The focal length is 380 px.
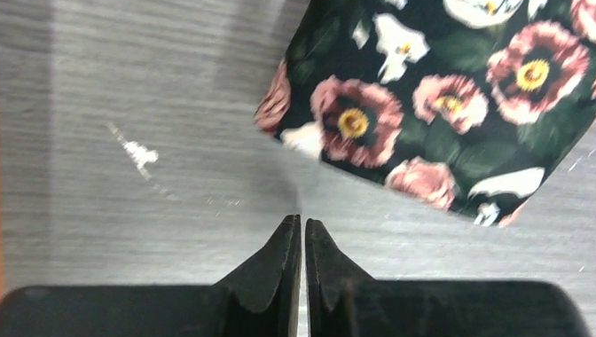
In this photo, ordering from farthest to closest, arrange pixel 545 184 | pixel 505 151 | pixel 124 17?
pixel 545 184 > pixel 124 17 > pixel 505 151

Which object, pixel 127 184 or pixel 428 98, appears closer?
pixel 428 98

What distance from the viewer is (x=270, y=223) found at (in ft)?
0.521

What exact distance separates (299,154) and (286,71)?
0.160 feet

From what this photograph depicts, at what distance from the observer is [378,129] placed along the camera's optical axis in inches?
3.83

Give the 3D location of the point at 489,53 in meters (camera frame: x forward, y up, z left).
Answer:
(0.089, 0.027, -0.045)

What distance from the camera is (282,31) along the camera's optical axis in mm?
130

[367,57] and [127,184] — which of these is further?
[127,184]

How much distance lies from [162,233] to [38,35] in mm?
78

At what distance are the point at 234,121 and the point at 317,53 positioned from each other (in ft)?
0.167

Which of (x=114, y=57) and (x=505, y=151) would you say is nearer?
(x=505, y=151)

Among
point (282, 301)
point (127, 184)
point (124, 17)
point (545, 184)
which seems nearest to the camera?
point (282, 301)

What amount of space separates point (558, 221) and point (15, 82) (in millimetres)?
239

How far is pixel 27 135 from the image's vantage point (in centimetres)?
12.7

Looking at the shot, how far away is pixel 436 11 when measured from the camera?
0.283 ft

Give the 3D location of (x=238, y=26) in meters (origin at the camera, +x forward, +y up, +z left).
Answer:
(0.126, 0.046, 0.019)

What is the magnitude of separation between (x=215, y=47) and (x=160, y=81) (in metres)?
0.021

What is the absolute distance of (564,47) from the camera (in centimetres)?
8.7

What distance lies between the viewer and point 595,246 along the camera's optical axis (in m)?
0.205

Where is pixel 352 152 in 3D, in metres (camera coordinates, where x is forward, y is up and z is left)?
(0.100, 0.004, -0.014)

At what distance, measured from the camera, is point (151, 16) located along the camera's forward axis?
0.121 m

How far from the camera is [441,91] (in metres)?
0.093

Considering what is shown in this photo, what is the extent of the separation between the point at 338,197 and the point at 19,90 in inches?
4.60
